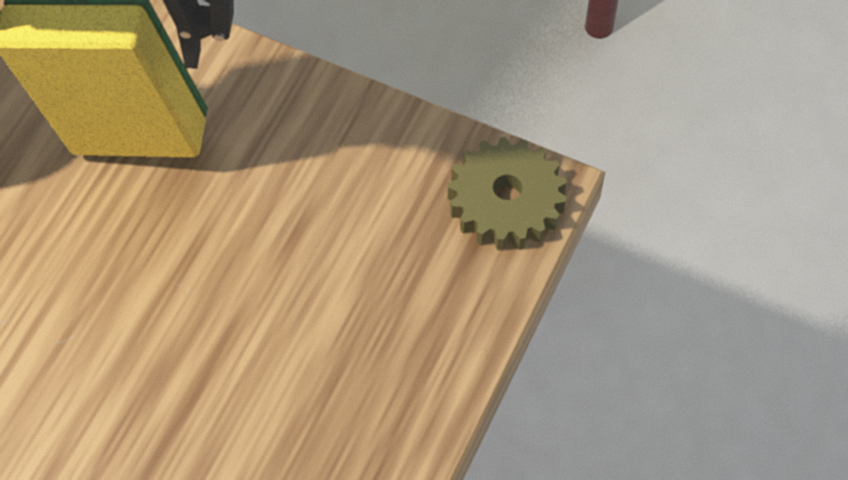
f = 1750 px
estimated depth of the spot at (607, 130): 163 cm
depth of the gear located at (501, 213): 86 cm
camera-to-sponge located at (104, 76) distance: 80 cm
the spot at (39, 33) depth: 79 cm
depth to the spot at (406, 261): 86 cm
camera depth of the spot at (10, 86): 91 cm
